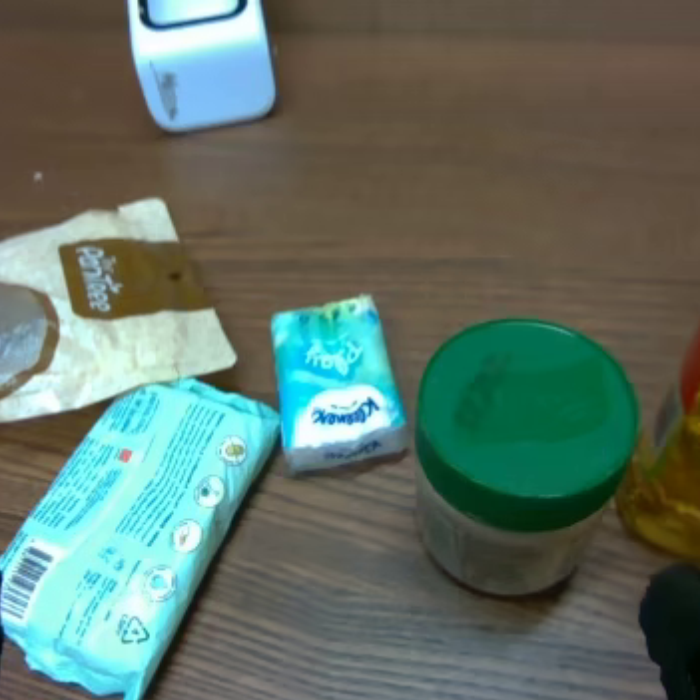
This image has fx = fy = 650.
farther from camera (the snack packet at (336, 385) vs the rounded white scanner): the rounded white scanner
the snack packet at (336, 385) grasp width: 4.8 cm
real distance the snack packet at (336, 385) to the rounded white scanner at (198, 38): 27.3 cm
